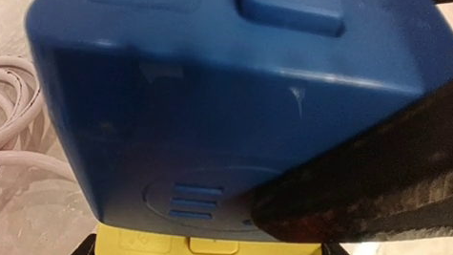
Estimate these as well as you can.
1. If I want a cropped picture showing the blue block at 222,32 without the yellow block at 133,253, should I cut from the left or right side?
Left
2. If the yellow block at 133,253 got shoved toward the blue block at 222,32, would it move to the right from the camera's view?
Yes
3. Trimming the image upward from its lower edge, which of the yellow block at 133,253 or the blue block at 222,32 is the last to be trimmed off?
The blue block
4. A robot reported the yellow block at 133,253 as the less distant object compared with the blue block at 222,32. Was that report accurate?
No
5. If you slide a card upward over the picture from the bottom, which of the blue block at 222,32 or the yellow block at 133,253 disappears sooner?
The yellow block
